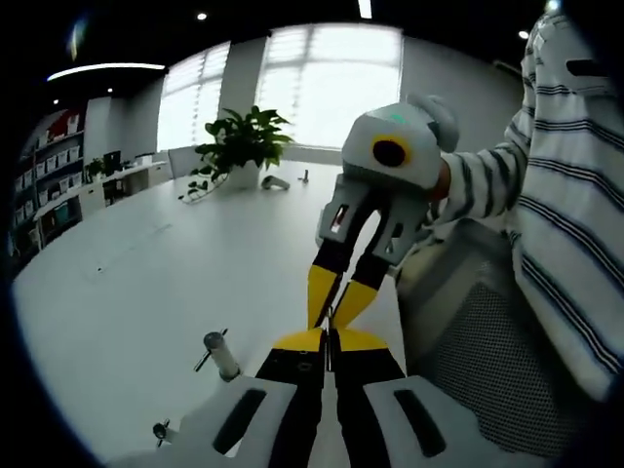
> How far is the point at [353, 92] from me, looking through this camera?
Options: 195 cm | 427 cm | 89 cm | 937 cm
195 cm
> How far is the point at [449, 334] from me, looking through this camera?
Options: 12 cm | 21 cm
21 cm
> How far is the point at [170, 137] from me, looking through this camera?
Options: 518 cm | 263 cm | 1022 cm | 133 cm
263 cm
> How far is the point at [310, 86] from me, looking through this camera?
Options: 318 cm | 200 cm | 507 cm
200 cm
